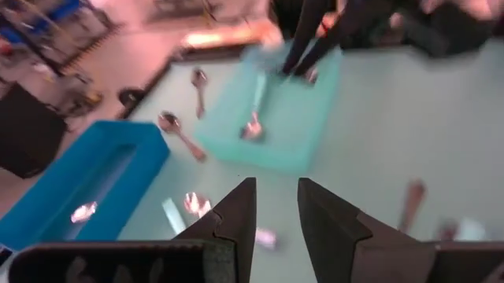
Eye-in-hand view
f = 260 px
<question>How much approach distance remains between the fingertips and the silver spoon located at (253, 132)?
Options: 9.4 cm | 17.6 cm | 33.0 cm</question>
<answer>33.0 cm</answer>
<question>Q: lateral offset of the silver spoon located at (253, 132) from the end effector's fingertips.</question>
<answer>Left: 1.3 cm</answer>
